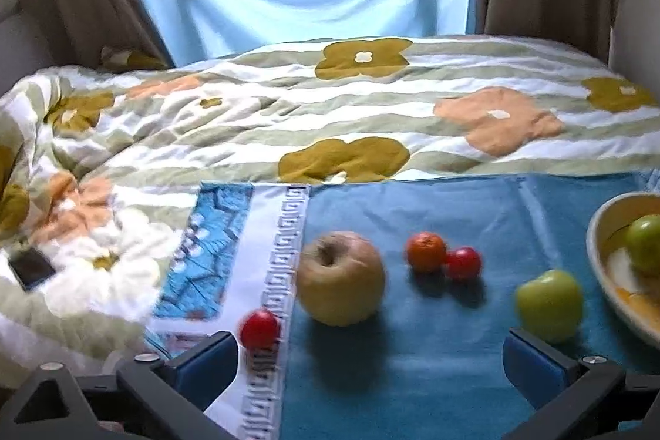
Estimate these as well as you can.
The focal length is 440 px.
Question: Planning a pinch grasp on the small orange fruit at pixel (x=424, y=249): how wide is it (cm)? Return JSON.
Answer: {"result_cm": 3.5}

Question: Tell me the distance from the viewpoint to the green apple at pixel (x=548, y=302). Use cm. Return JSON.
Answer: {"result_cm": 29.5}

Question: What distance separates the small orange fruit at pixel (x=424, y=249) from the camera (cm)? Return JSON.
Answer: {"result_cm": 36.5}

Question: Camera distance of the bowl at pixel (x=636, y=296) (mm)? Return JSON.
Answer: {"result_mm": 332}

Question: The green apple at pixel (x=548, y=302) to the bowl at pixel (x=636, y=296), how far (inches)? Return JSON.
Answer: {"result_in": 4.4}

